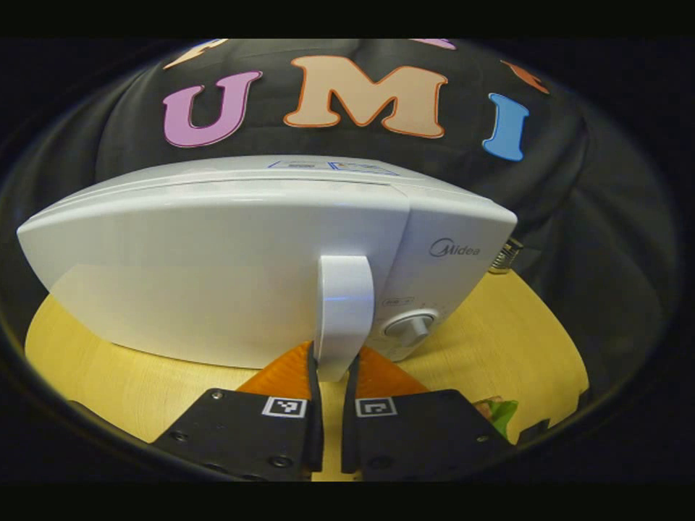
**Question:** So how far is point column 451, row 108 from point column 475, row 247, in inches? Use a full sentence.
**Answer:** Point column 451, row 108 and point column 475, row 247 sit about 17.9 in from each other.

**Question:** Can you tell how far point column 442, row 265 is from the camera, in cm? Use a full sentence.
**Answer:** The estimated depth of point column 442, row 265 from the camera is 13.0 cm.

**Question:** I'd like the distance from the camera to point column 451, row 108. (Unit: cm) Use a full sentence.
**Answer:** Measured from the camera, point column 451, row 108 is 35.5 cm away.

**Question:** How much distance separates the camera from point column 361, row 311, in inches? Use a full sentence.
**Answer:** Looking through the camera, point column 361, row 311 is about 3.9 in away.

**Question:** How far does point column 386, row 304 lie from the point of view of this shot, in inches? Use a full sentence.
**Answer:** The camera is separated from point column 386, row 304 by 5.6 in.

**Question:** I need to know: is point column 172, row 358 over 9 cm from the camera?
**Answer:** Yes.

